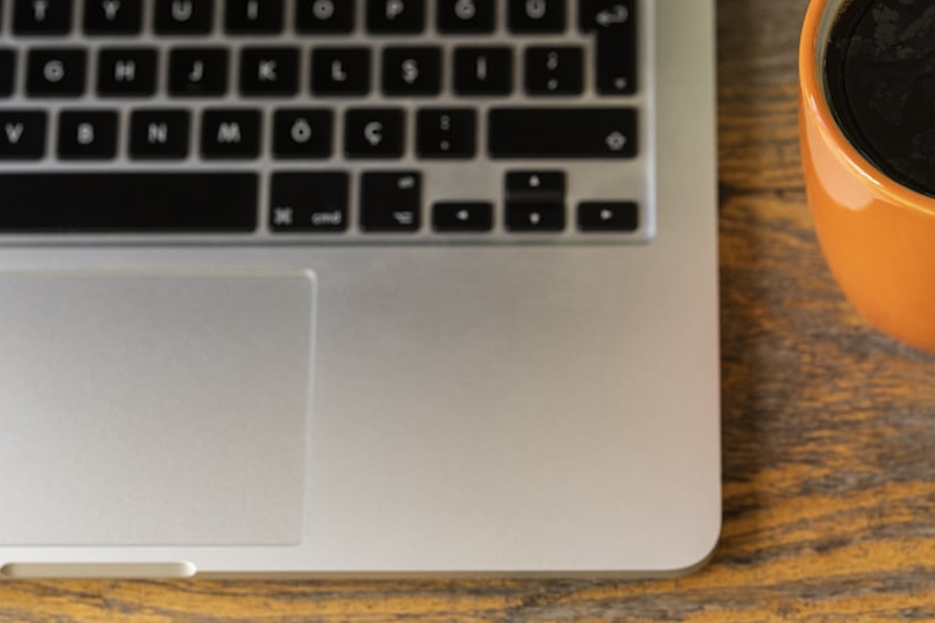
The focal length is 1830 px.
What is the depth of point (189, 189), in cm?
49.7
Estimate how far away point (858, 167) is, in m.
0.412
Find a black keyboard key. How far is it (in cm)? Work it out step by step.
Position in the image: (561, 132)
Endpoints: (487, 133), (635, 132)
Size in the image = sqrt((635 - 487)**2 + (133 - 132)**2) = 148 px
Actual size ~ 4.0 cm
Depth = focal length * actual size / size in the image = 1830 * 4.0 / 148 = 49.5 cm
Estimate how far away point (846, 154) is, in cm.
41.2
